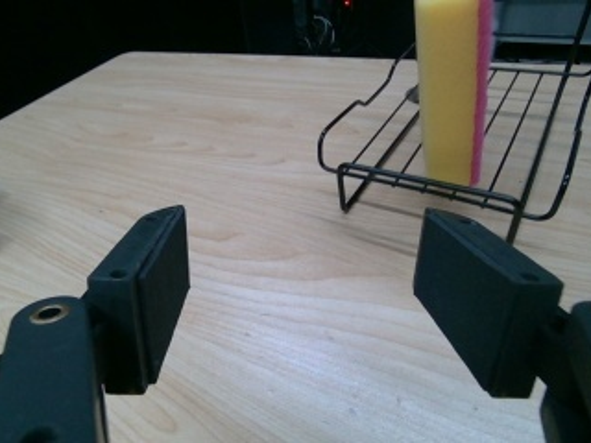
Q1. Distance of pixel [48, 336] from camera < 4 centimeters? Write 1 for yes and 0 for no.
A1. 0

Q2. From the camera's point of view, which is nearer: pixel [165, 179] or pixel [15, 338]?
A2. It's pixel [15, 338].

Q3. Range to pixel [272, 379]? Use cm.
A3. Approximately 20.8 centimeters.

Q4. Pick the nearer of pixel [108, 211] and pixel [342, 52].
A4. Going with pixel [108, 211].

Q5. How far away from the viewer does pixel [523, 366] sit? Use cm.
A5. Looks like 7.7 centimeters.

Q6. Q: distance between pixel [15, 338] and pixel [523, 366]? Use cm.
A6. ~8.7 centimeters

